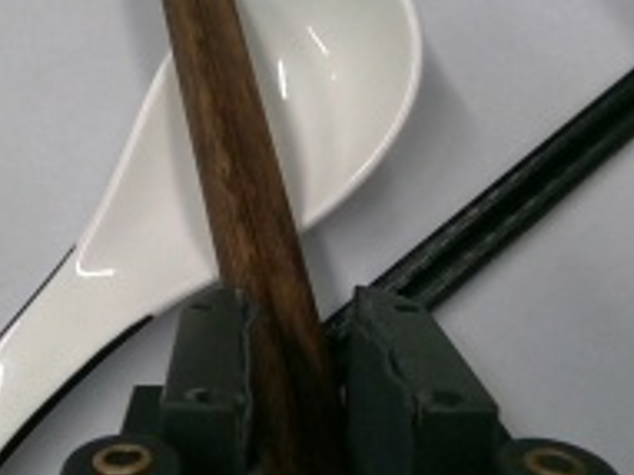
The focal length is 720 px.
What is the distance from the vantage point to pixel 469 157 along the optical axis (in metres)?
0.133

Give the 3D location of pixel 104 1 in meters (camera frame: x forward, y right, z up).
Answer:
(0.145, -0.043, 0.048)

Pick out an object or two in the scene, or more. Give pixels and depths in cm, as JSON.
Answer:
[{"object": "white spoon", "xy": [121, 250], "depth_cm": 11.3}]

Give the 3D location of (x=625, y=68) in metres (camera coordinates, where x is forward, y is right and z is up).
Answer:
(0.141, 0.055, 0.030)

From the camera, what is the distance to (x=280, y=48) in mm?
116

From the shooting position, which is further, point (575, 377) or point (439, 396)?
point (575, 377)

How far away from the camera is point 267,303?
3.59 inches

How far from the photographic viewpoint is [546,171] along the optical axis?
0.131 metres

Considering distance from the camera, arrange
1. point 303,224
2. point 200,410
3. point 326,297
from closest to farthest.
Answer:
point 200,410, point 303,224, point 326,297

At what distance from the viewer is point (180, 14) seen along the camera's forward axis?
4.29 inches

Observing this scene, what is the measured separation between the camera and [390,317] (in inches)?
3.39

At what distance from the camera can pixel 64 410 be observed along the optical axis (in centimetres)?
11.5

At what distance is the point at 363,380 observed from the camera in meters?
0.080

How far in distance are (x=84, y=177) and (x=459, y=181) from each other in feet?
0.221

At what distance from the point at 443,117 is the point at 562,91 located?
0.022 m

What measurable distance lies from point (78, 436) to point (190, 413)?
0.057 m

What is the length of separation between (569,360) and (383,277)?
3.2 centimetres

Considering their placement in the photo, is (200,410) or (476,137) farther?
(476,137)
